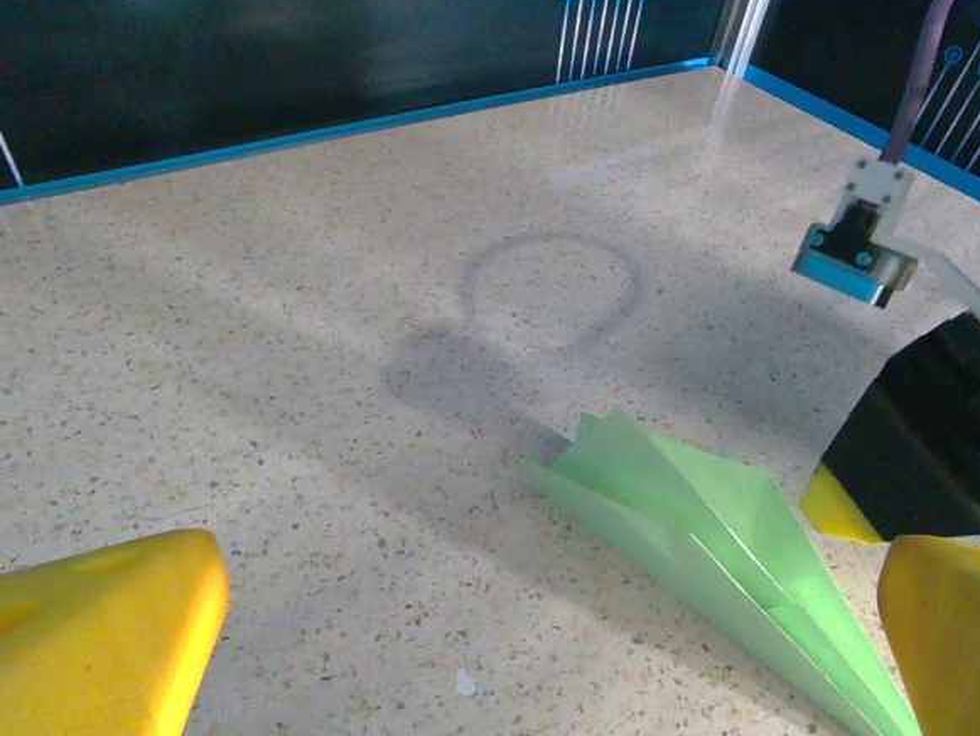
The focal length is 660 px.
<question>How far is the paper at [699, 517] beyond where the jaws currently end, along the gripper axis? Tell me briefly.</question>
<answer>Looking down the gripper's axis, the fingertips are behind the paper at [699, 517] by 15 cm.</answer>
